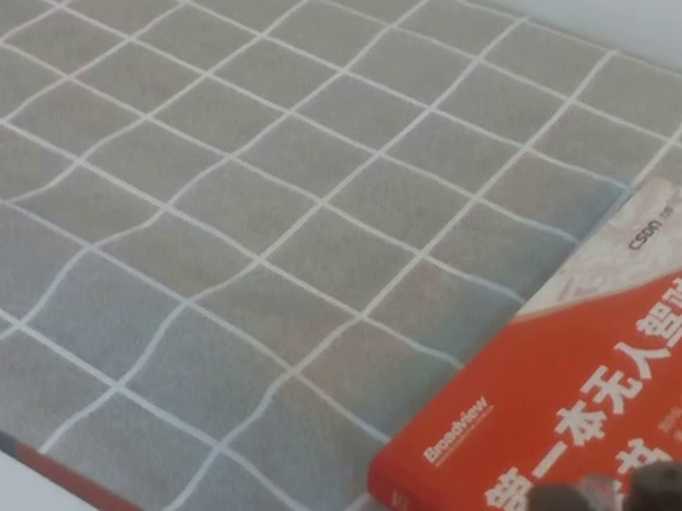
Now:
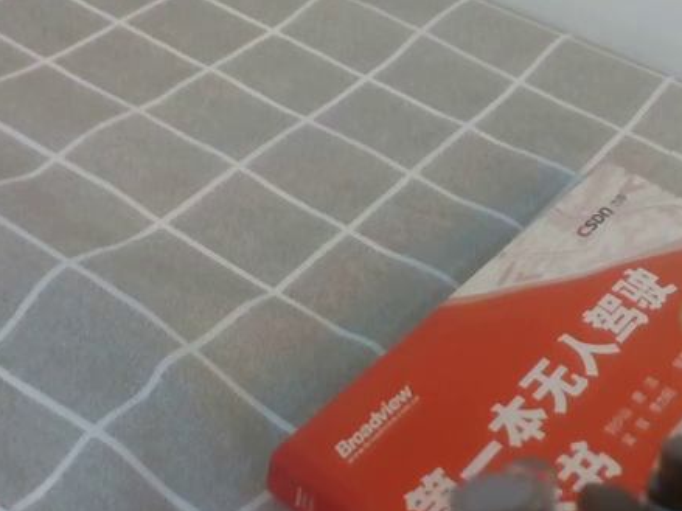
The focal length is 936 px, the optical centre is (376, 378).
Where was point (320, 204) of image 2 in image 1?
[396, 232]
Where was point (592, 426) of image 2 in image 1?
[647, 424]
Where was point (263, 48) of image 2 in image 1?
[335, 88]
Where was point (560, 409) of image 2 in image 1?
[617, 410]
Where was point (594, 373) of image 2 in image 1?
[647, 376]
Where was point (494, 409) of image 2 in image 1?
[559, 413]
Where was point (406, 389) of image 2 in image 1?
[481, 399]
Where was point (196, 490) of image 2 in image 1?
[308, 493]
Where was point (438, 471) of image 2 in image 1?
[513, 470]
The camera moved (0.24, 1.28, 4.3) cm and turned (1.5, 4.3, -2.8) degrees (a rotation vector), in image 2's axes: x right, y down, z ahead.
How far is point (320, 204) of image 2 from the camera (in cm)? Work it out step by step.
Same point in image 1: (396, 232)
Lens distortion: small
Corrected for the turn = (396, 232) rotated by (-1.5, -4.3, 2.8) degrees = (332, 256)
Parallax in y = 256 − 204 = 52 px
Pixels from centre = 256 − 378 = -122 px
Depth = (focal length × move down − pixels from centre × move ahead) ÷ parallax = (936 × 1.28 − (-122) × 4.3) ÷ 52 = (1198.08 − (-524.6)) ÷ 52 = 1722.68 ÷ 52 = 33.1 cm
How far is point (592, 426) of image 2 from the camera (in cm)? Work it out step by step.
Same point in image 1: (647, 424)
Lens distortion: small
Corrected for the turn = (647, 424) rotated by (-1.5, -4.3, 2.8) degrees = (570, 459)
Parallax in y = 459 − 426 = 33 px
Pixels from centre = 459 − 378 = 81 px
Depth = (focal length × move down − pixels from centre × move ahead) ÷ parallax = (936 × 1.28 − 81 × 4.3) ÷ 33 = (1198.08 − 348.3) ÷ 33 = 849.78 ÷ 33 = 25.8 cm
